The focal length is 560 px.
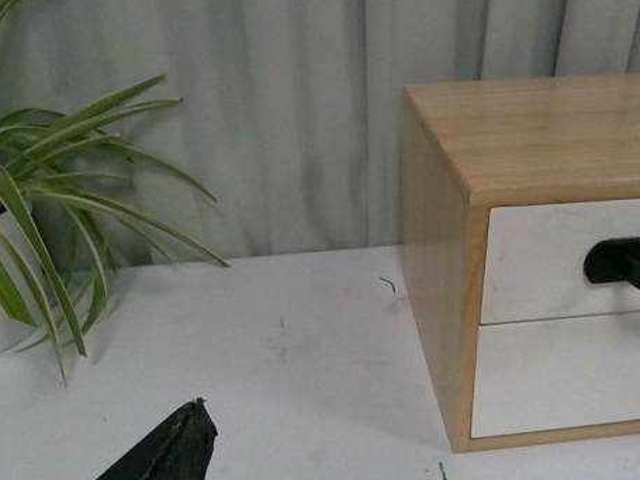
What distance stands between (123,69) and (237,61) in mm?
109

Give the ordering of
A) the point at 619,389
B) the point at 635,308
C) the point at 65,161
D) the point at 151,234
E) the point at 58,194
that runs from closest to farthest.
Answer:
the point at 635,308
the point at 619,389
the point at 58,194
the point at 65,161
the point at 151,234

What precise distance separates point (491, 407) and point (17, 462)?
13.72 inches

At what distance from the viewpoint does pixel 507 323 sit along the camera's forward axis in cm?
33.7

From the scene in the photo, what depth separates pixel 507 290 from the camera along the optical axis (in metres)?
0.33

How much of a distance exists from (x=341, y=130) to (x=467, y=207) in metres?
0.32

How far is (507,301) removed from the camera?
0.33 metres

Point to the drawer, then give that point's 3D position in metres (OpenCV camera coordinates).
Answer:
[532, 259], at (0.123, 0.011, 0.316)

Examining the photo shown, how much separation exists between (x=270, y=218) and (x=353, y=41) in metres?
0.21

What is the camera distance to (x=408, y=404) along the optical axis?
0.45 metres

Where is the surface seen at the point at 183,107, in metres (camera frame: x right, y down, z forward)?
(-0.137, -0.133, 0.591)

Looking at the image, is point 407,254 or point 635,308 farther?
point 407,254

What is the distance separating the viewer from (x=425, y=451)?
40.0 centimetres

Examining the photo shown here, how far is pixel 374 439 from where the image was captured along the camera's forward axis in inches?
16.31

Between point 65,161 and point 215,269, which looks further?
point 215,269

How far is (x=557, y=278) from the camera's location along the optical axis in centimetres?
32.2

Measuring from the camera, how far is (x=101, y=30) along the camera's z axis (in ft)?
1.81

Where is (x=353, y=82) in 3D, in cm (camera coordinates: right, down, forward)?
(3.6, -16.0, 58.1)
